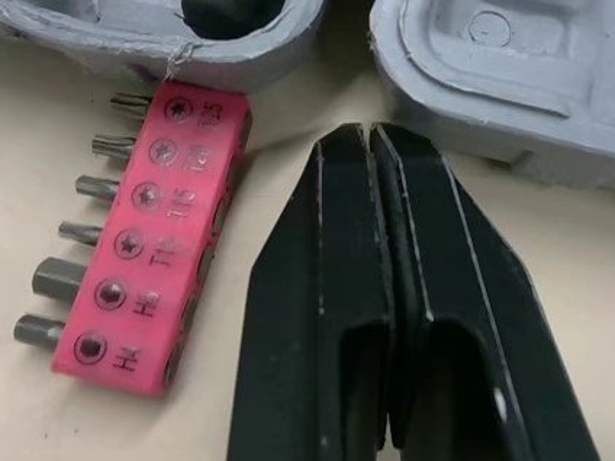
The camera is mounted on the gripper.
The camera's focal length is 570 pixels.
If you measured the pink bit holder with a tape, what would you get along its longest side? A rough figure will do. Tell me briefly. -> It comes to about 5 centimeters.
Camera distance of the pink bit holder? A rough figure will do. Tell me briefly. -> 9 centimeters, roughly.
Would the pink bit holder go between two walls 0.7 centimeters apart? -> no
